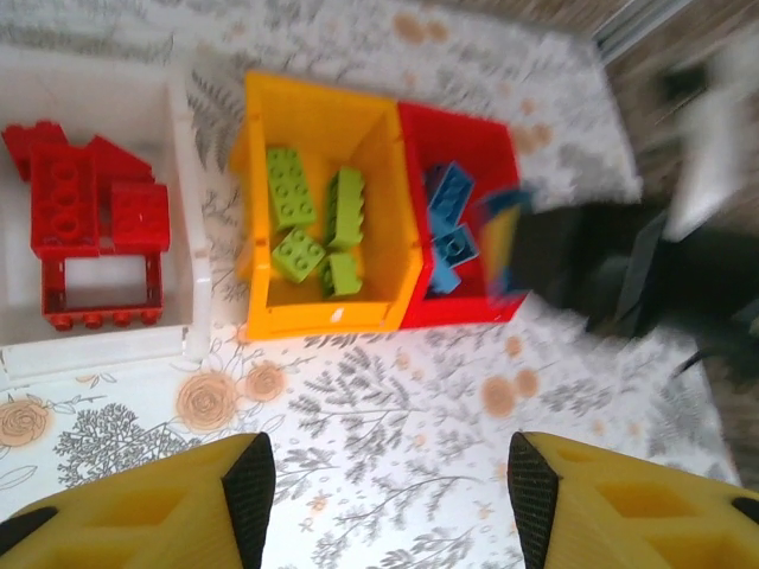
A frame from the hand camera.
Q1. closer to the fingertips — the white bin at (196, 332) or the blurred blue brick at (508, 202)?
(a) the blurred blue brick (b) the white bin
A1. a

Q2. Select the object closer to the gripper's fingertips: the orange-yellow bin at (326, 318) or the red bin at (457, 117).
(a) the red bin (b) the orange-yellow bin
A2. b

